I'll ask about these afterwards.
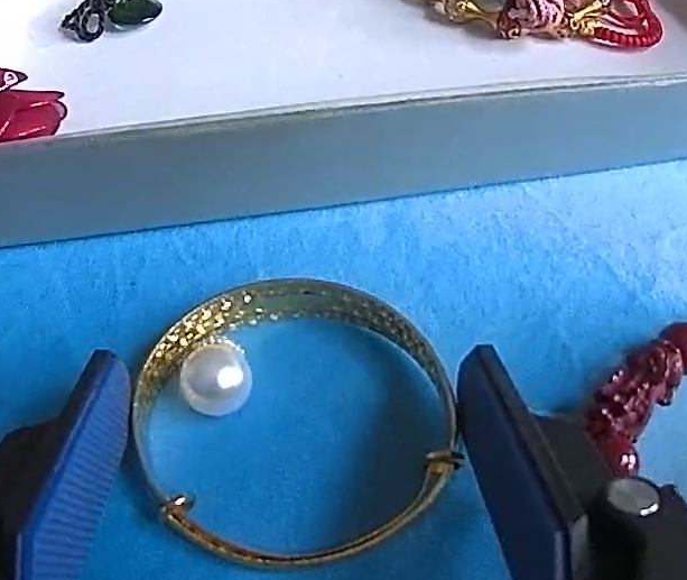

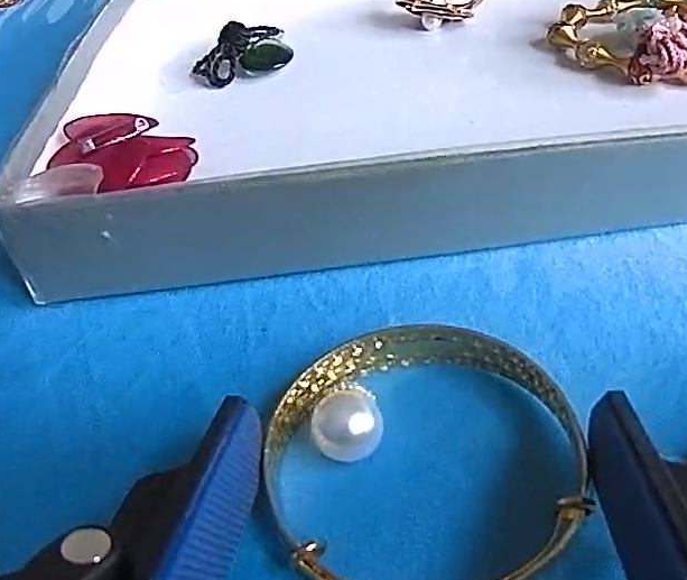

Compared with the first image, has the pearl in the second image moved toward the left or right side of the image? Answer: Right.
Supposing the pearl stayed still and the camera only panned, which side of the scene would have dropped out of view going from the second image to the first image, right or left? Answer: Left.
